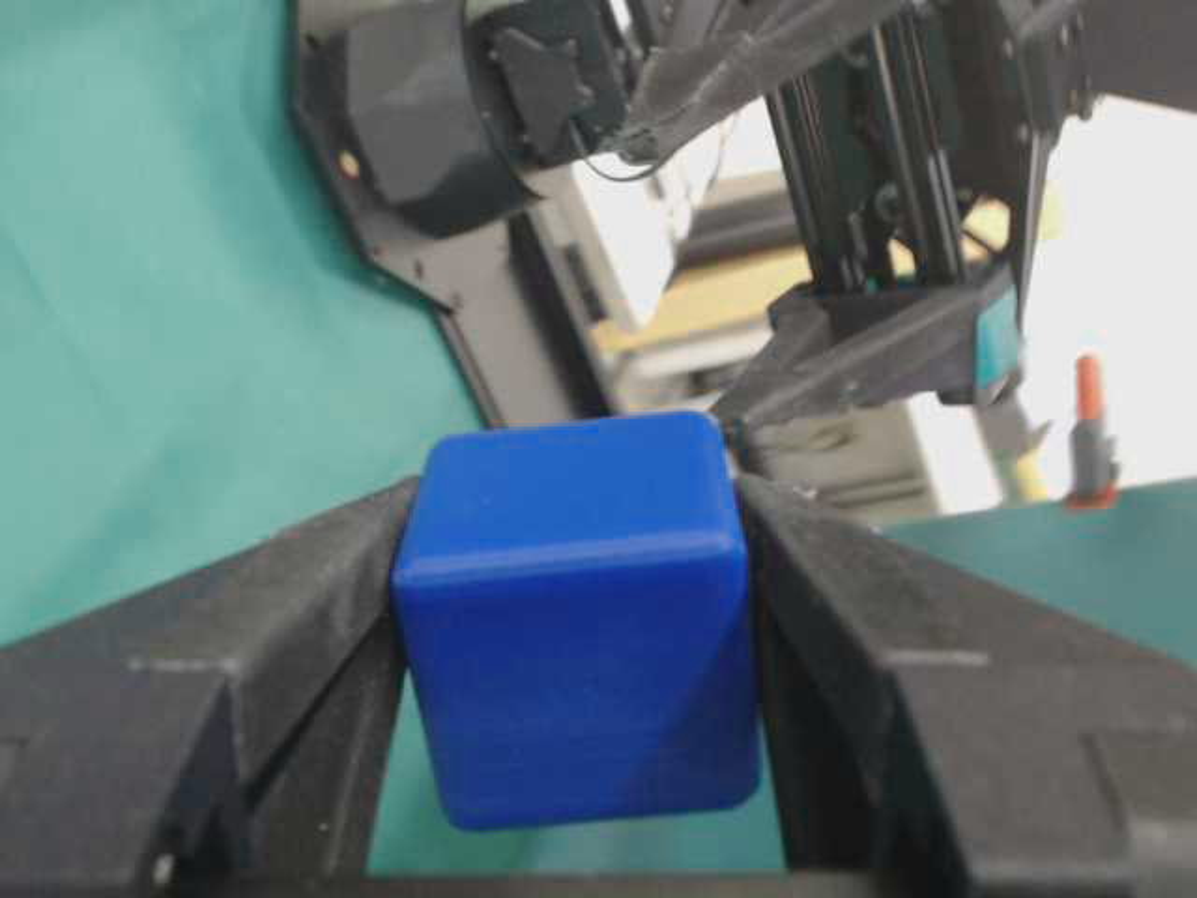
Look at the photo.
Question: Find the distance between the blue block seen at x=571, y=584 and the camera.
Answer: 0.130 m

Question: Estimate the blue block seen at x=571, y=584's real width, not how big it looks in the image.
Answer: 0.037 m

